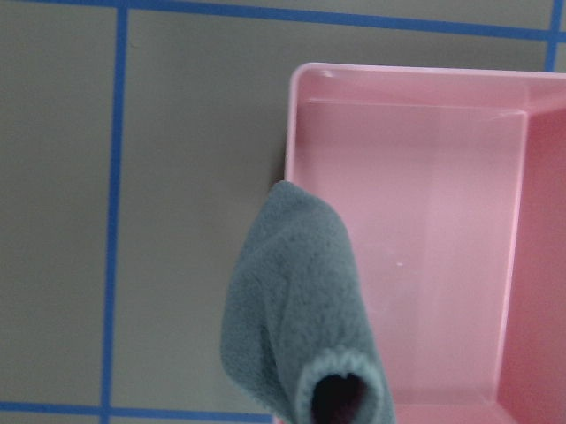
Input: Estimate depth: the point at (10, 300). In inches, please. Digits only.
Output: 15.7
Input: How long would a straight line from the point at (490, 56) to the point at (264, 59) be? In inches, please. Digits only.
Output: 8.4
Input: What is the depth value of the point at (453, 127)? In inches, please. Digits only.
Output: 15.3
Input: Tell me how far into the scene the point at (412, 290) sits, measured from the camera. In inches, please. Digits only.
Output: 16.1
Input: How far away does the point at (490, 56) sit from the point where this was shot? In inches, please. Digits only.
Output: 15.2
